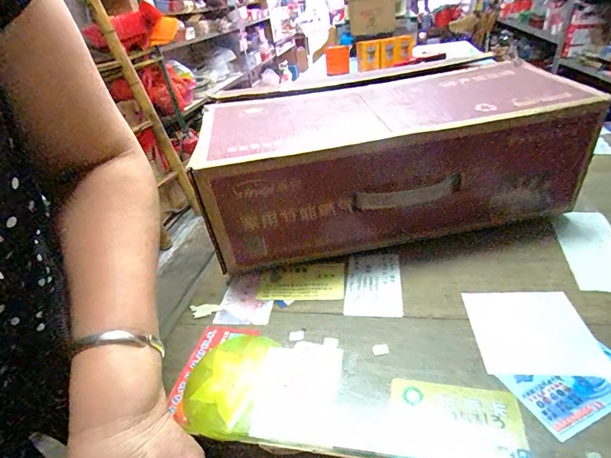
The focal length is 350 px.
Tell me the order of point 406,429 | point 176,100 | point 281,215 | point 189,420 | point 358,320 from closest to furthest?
point 406,429 → point 189,420 → point 358,320 → point 281,215 → point 176,100

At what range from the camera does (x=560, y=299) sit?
29.6 centimetres

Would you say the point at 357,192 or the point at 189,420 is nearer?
the point at 189,420

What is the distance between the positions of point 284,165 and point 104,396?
215 millimetres

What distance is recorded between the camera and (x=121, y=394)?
0.23m

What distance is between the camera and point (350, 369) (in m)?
0.27

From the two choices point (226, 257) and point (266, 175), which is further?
point (226, 257)

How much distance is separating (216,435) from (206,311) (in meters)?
0.12

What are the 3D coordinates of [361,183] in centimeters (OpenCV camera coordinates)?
(5.4, -4.4, 33.4)

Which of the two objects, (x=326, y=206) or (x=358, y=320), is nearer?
(x=358, y=320)

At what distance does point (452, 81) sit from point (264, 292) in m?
0.32

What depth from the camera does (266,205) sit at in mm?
336

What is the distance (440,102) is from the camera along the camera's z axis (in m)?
0.37

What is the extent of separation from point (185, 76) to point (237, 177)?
252.6 centimetres

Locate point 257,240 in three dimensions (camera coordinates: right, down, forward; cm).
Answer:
(-4.8, 1.2, 35.2)

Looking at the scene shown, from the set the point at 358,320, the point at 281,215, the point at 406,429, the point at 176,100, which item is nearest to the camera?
the point at 406,429

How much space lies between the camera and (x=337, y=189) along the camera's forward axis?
13.29 inches

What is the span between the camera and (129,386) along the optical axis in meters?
0.23

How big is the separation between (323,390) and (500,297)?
17.7 centimetres

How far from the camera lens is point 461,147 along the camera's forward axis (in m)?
0.31

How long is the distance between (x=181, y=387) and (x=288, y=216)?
174mm

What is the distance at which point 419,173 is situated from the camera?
0.33 meters

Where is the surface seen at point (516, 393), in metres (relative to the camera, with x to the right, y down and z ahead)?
(0.148, 0.115, 0.240)
